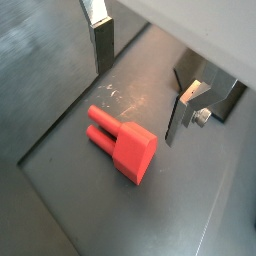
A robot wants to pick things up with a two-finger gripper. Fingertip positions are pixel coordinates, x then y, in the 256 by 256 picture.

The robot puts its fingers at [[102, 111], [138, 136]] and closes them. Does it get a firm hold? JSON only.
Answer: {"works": false, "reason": "finger_hits_object"}

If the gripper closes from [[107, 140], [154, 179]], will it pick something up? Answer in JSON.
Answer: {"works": true}

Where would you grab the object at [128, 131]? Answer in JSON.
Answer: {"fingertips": [[115, 135], [155, 165]]}

